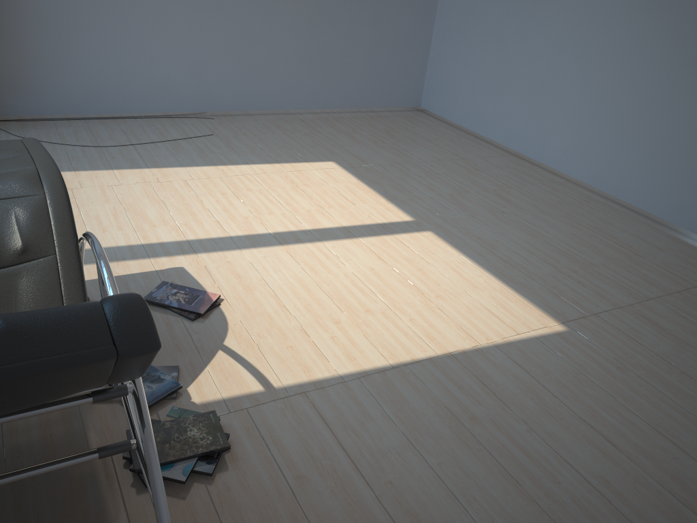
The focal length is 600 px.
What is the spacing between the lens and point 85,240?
225 cm

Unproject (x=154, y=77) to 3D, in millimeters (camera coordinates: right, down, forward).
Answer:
(-1742, -1651, 5431)

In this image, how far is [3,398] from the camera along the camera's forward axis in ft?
3.65

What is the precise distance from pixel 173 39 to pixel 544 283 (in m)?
3.88

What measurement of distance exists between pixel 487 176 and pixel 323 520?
3808mm

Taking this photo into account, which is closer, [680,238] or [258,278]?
[258,278]

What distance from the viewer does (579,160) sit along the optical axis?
5.19 m

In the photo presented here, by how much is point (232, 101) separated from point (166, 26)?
0.91 metres

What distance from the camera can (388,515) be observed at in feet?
6.42

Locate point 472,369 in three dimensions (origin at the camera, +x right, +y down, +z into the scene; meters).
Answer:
(0.56, 0.48, 2.71)

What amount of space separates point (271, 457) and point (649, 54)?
4.13 meters

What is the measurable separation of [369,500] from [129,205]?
2.59 metres

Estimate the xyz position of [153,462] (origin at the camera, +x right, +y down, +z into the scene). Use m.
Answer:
(-0.50, 0.52, 1.55)

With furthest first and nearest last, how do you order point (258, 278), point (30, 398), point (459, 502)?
point (258, 278), point (459, 502), point (30, 398)

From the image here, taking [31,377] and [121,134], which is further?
[121,134]

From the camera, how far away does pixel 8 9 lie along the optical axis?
4.67 metres

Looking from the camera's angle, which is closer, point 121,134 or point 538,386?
point 538,386

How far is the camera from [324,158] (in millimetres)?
5094

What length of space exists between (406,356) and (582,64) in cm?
352

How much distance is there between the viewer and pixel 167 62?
5424mm

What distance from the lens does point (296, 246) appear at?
141 inches

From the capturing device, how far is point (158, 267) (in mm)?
3189

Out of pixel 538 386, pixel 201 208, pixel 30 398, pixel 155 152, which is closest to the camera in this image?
pixel 30 398
